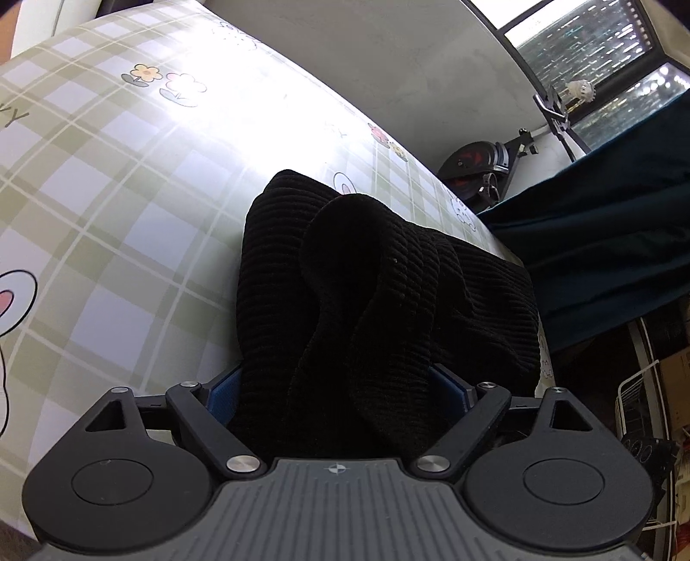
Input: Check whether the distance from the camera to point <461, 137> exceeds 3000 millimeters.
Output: No.
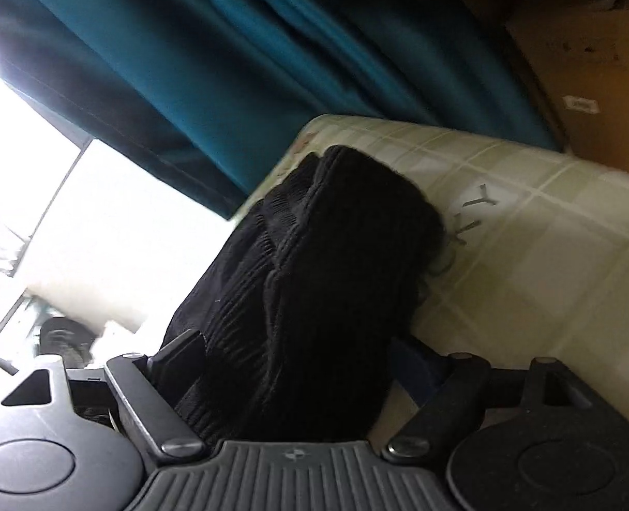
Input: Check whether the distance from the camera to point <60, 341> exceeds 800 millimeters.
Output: Yes.
